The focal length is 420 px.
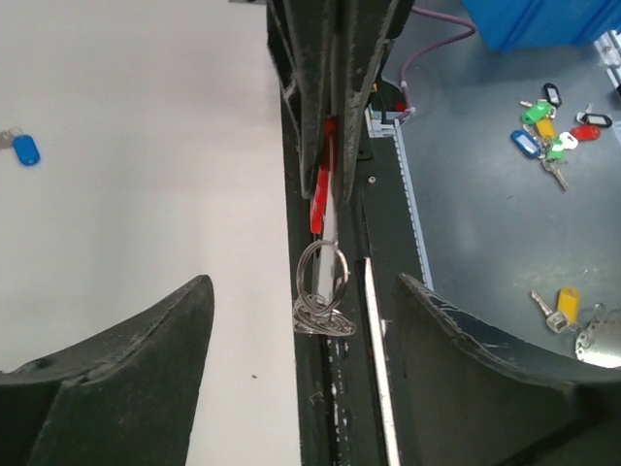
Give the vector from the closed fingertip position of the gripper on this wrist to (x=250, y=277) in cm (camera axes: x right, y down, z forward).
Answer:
(-6.4, 3.1, 32.0)

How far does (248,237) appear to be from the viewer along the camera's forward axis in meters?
0.490

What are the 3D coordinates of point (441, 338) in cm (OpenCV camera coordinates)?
(3.0, 2.4, 9.6)

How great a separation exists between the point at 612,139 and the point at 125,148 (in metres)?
0.686

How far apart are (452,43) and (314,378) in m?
0.558

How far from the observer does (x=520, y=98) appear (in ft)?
2.064

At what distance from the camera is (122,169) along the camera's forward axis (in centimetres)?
51.0

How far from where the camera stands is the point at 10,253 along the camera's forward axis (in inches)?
17.71

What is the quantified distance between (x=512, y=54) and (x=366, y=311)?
500mm

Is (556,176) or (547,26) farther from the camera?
(547,26)

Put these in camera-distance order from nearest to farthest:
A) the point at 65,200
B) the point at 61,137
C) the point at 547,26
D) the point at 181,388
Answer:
the point at 181,388
the point at 65,200
the point at 61,137
the point at 547,26

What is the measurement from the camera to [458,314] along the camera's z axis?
0.345 feet

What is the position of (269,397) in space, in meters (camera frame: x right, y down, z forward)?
(-0.042, 0.165, 0.417)

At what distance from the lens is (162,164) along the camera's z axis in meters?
0.519

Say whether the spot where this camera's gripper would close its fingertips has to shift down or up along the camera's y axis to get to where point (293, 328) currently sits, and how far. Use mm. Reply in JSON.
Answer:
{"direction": "down", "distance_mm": 85}

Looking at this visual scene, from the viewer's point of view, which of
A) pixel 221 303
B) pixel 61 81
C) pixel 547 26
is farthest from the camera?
pixel 547 26

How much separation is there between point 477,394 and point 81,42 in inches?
27.43

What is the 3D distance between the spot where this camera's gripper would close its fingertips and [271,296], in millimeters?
320

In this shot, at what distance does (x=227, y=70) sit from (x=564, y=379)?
2.017 ft

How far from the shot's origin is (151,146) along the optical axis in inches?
20.81

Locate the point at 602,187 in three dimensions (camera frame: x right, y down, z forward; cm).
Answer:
(40.1, -6.2, 57.2)

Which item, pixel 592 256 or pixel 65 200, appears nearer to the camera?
pixel 65 200

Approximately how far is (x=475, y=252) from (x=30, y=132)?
57.3cm

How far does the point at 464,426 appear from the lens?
0.083 meters

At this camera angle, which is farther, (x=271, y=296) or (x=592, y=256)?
(x=592, y=256)

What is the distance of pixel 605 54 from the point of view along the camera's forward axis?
2.279 ft

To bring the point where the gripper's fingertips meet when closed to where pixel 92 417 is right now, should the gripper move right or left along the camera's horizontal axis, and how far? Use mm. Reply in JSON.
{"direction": "left", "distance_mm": 32}
